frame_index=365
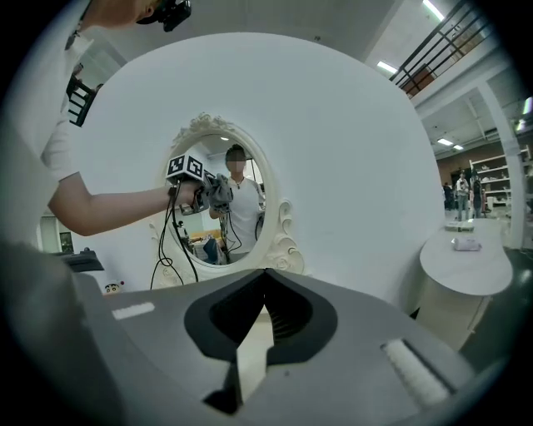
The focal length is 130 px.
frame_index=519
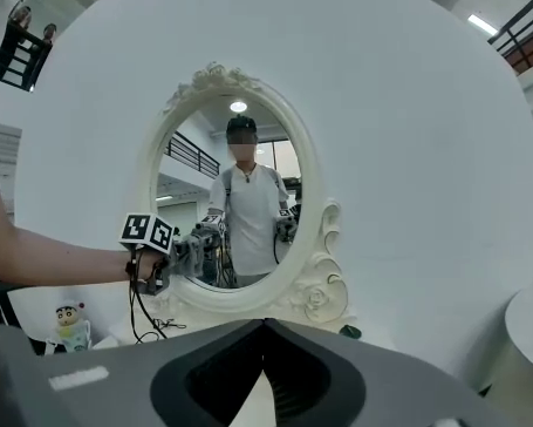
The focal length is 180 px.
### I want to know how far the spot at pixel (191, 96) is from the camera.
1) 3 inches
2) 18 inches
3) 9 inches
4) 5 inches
2) 18 inches

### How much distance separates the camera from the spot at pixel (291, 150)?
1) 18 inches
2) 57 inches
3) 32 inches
1) 18 inches

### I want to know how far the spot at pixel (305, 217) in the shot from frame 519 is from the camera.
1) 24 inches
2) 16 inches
2) 16 inches

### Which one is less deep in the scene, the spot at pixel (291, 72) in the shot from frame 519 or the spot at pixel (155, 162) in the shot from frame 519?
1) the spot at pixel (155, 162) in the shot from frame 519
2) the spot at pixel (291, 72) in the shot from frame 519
2) the spot at pixel (291, 72) in the shot from frame 519

